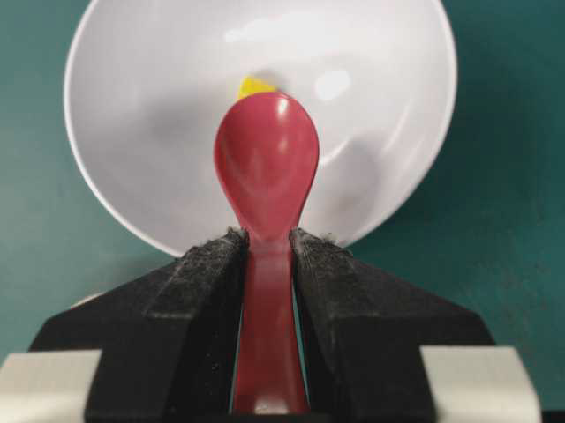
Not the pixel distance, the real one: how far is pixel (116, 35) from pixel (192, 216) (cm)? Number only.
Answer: 8.6
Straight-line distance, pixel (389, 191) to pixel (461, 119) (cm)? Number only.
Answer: 8.4
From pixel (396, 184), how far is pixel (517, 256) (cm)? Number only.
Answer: 8.6
